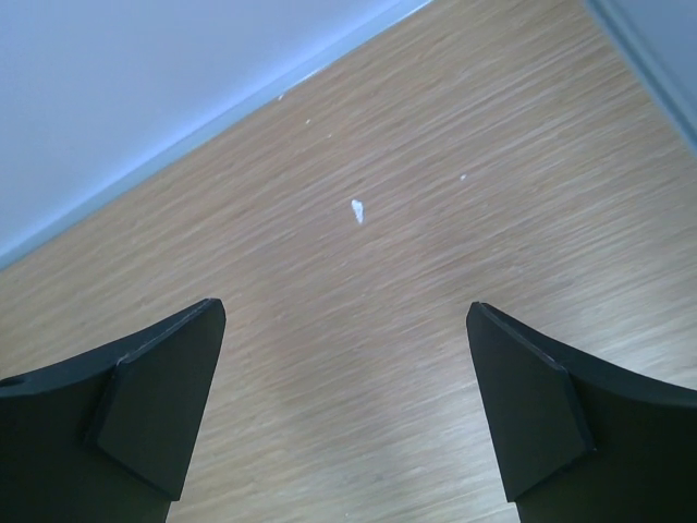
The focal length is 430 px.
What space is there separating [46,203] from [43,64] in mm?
243

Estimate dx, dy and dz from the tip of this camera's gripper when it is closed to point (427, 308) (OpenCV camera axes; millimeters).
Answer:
(81, 30, 281)

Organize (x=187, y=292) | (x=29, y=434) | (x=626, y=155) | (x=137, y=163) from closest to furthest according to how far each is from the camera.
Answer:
(x=29, y=434)
(x=626, y=155)
(x=187, y=292)
(x=137, y=163)

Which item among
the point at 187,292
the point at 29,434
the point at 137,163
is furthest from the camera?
the point at 137,163

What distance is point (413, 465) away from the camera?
1.339 feet

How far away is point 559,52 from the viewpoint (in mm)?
433

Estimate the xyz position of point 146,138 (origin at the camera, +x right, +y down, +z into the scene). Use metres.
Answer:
(-0.270, -0.162, 0.561)

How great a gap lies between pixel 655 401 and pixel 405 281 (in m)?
0.380

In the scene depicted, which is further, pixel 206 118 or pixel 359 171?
pixel 206 118

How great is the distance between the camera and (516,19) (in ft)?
1.490

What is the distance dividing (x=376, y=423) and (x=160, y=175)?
42.8cm

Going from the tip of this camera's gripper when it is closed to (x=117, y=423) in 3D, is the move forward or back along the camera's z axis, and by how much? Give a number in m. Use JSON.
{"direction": "back", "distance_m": 0.066}

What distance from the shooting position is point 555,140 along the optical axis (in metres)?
0.418

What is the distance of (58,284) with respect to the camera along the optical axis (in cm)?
61.0

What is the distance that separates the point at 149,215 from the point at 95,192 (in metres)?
0.112

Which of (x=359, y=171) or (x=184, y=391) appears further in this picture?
(x=359, y=171)

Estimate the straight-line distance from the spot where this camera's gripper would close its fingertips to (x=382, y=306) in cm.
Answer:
30.1

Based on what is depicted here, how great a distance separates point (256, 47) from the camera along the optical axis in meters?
0.498

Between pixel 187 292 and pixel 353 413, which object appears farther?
pixel 187 292

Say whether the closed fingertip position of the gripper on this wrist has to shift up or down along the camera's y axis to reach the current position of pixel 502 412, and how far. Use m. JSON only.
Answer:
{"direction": "down", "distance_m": 0.023}

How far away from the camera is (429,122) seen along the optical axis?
1.527 ft

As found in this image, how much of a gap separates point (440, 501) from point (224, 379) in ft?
0.867

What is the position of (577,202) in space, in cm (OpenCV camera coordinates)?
(21.6, -5.6, 40.2)

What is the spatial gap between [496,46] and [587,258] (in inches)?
9.71

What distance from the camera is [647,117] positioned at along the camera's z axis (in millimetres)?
395

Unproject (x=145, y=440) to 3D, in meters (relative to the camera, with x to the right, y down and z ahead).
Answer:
(-0.046, 0.040, 0.095)

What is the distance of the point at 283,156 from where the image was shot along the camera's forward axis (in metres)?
0.520
